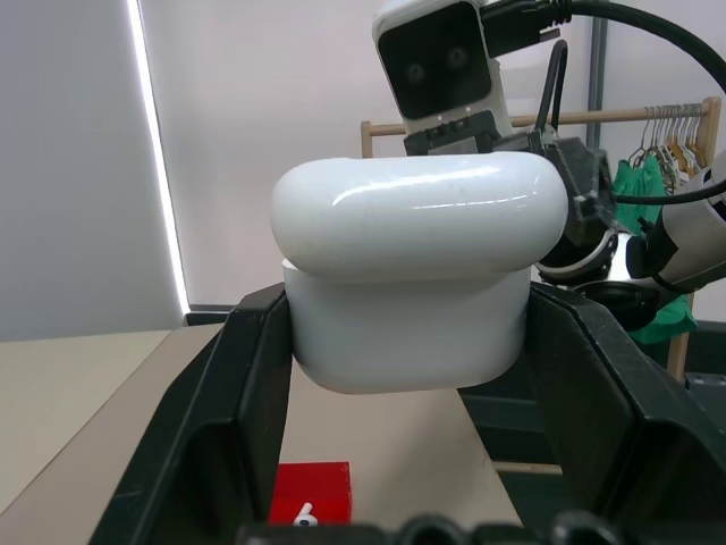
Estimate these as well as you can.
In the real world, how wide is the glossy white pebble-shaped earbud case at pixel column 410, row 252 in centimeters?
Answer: 5 cm
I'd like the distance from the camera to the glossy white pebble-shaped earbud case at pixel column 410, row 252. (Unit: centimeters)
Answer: 8 cm
